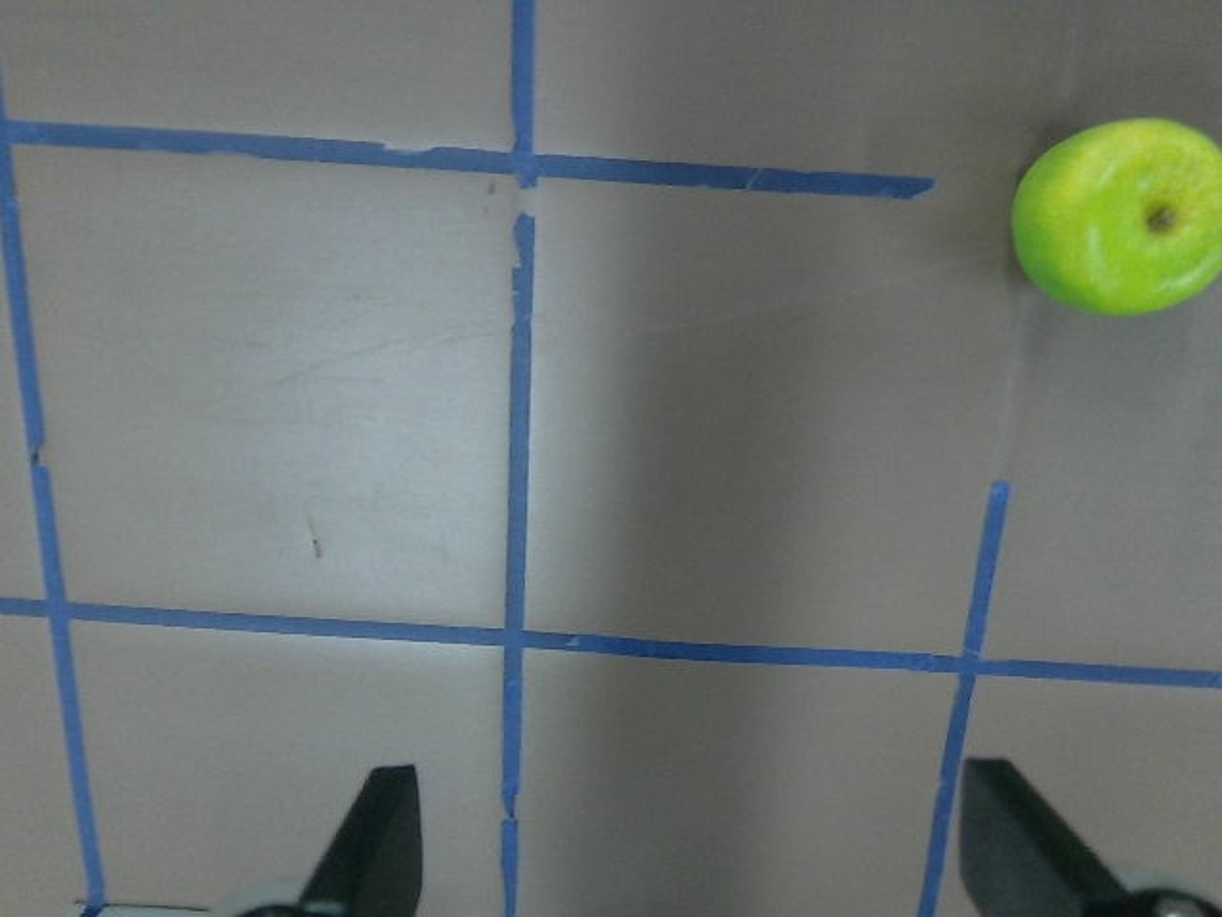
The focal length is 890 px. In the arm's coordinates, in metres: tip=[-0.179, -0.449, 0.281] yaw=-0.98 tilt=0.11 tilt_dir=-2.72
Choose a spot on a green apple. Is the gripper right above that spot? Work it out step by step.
Green apple: pixel (1117, 209)
Spot straight below the gripper: (654, 452)
Gap right in the image ≈ 0.186 m
Gap up in the image ≈ 0.110 m
Image right, in the arm's axes = (cos(yaw), sin(yaw)) = (cos(-0.98), sin(-0.98)) = (0.557, -0.830)
Image up, in the arm's axes = (-sin(yaw), cos(yaw)) = (0.830, 0.557)
Move = gap right × image right + gap up × image up = 0.186 × (0.557, -0.830) + 0.110 × (0.830, 0.557) = (0.195, -0.093) m
Goal = tip + move = (-0.179, -0.449) + (0.195, -0.093) = (0.016, -0.542) m
Length of the move = √(0.195² + (-0.093)²) = 0.216 m
Lined up (within 0.02 m)? 0.216 ≥ 0.02, so no
